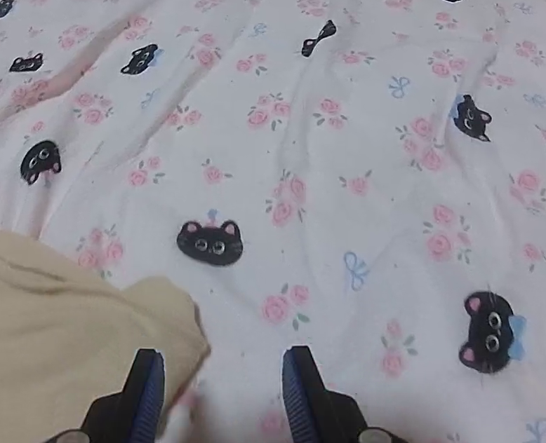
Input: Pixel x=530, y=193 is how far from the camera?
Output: Estimated at 19.6 cm.
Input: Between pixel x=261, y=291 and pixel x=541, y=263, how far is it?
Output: 13.3 cm
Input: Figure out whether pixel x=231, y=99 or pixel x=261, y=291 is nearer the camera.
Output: Pixel x=261, y=291 is the nearer one.
